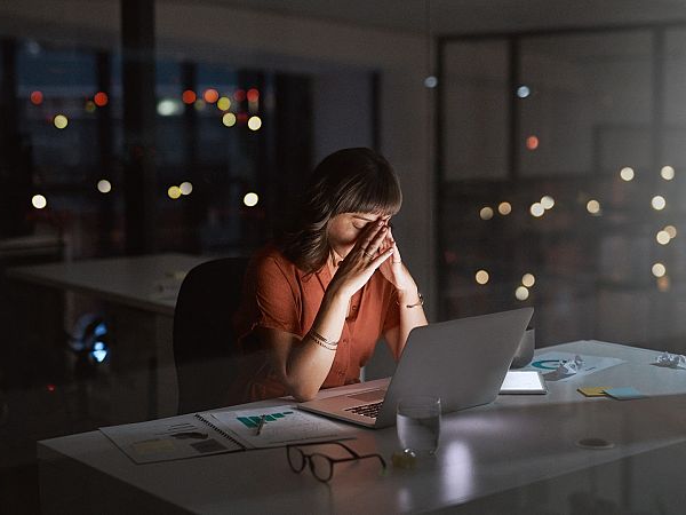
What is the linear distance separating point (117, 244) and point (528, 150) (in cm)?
206

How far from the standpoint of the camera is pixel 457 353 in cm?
182

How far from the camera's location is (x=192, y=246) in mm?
4323

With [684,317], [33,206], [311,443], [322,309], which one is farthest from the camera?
[684,317]

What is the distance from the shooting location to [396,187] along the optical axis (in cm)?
230

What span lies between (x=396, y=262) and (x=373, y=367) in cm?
232

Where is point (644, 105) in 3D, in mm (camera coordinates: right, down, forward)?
(1368, -688, 4738)

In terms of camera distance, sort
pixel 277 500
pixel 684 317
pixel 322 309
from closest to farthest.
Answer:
1. pixel 277 500
2. pixel 322 309
3. pixel 684 317

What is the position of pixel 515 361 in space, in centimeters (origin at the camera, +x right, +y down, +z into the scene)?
(37, 22, 222)

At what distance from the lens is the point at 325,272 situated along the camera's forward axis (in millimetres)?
2349

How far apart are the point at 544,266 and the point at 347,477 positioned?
3.79 m

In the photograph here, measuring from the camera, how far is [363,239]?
2.20m

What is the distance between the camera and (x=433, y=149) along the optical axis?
16.3ft

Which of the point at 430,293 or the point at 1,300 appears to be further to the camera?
the point at 430,293

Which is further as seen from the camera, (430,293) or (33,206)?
(430,293)

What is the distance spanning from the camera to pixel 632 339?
4977 mm

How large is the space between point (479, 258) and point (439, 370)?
11.3 feet

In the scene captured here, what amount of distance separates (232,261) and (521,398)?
818 mm

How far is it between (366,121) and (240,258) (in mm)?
2344

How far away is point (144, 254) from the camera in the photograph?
13.8ft

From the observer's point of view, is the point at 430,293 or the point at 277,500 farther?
the point at 430,293

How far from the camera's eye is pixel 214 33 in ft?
13.9

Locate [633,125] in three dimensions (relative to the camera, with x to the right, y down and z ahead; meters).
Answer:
(1.33, -0.61, 4.78)
